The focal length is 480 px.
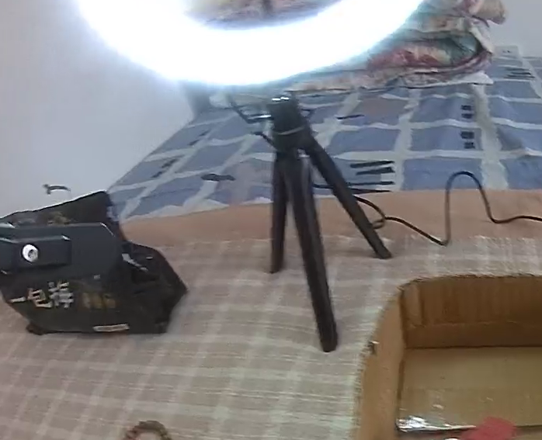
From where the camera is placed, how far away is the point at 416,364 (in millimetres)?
321

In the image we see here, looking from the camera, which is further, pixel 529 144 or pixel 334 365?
pixel 529 144

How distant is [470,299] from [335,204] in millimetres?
290

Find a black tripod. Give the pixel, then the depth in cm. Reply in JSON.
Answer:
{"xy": [303, 237], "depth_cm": 37.9}

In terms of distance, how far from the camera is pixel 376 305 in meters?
0.402

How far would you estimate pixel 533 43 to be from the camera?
4.366ft

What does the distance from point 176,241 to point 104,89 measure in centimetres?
54.8

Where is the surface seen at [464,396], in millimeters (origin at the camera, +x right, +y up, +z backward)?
(127, -115, -282)

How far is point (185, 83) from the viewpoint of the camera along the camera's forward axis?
1.256m

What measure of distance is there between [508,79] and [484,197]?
2.366ft

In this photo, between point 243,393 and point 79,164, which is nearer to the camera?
point 243,393

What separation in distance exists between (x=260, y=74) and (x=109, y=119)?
2.497ft

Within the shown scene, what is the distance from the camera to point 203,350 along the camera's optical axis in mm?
413

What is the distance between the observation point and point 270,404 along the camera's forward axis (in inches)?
13.17

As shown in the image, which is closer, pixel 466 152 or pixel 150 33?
pixel 150 33

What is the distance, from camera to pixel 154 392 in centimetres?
38.3

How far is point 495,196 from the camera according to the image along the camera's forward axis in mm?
517

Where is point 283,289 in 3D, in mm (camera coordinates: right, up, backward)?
(12, -67, -460)
